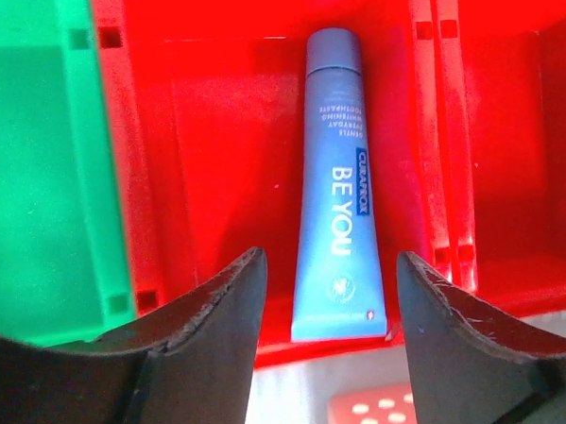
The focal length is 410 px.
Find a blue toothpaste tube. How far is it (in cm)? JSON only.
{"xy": [338, 310], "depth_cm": 18.5}
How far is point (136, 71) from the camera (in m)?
0.14
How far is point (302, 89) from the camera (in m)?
0.22
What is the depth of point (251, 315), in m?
0.12
